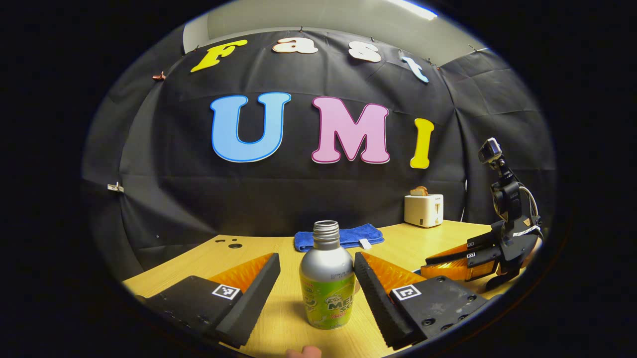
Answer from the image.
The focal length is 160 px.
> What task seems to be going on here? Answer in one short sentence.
The gripper seems to be about to grasp a metal bottle on the table.
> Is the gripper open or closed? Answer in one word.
Open
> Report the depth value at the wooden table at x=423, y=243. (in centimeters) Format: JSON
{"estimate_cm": 45}
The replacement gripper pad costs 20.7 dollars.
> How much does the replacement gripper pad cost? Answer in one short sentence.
The replacement gripper pad costs 20.7 dollars.
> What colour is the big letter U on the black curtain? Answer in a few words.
Light blue
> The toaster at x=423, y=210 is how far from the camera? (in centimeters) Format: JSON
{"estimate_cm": 67}
